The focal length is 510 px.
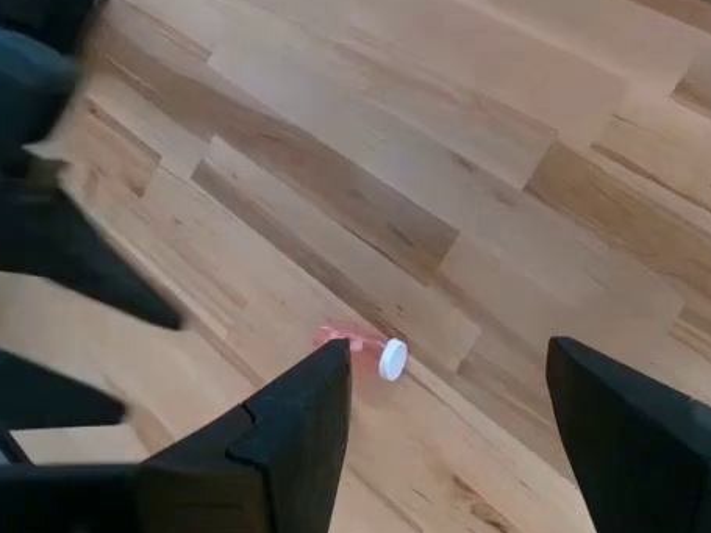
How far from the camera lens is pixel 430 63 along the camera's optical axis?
35.7cm

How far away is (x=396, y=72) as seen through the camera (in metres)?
0.369

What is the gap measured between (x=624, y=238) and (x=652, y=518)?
25.9cm

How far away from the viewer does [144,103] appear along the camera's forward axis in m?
0.485

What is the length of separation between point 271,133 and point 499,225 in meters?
0.201

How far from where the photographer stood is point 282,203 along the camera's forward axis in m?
0.405

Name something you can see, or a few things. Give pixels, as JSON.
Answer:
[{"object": "pink vial", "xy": [355, 346]}]

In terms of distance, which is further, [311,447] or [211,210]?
[211,210]

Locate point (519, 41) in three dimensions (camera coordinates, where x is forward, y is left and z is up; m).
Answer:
(0.328, -0.110, 0.151)

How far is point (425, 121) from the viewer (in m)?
0.354

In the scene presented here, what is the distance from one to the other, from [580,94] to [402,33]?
13.8 centimetres

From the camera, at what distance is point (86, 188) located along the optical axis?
51.0cm

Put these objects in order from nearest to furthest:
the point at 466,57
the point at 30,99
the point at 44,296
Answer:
the point at 30,99 < the point at 466,57 < the point at 44,296

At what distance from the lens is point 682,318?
0.887 feet

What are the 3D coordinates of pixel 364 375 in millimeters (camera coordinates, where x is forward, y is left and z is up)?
(359, -8, -77)

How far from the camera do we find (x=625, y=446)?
0.072m

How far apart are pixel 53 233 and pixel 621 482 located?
0.677 feet

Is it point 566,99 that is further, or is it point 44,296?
point 44,296
